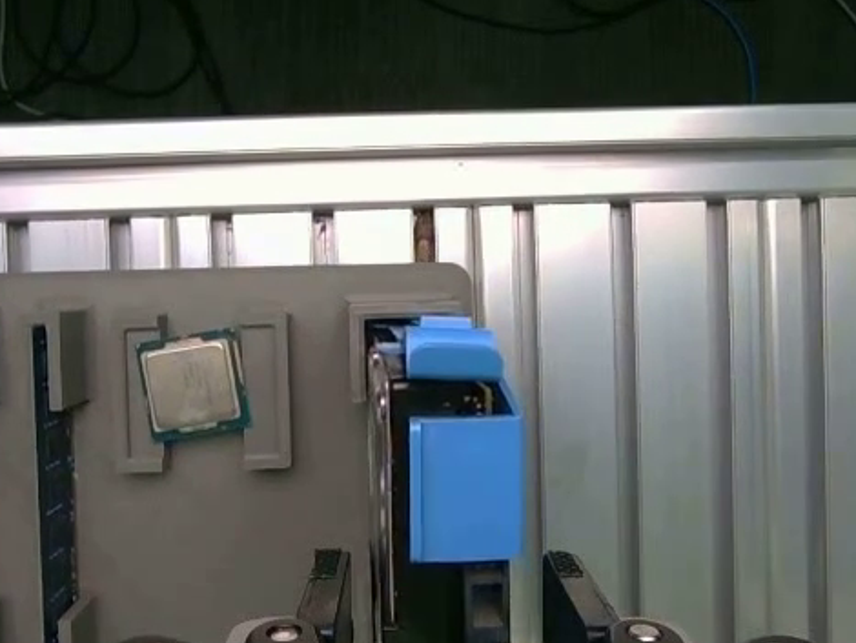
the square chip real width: 4 cm.
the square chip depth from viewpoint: 26 cm.
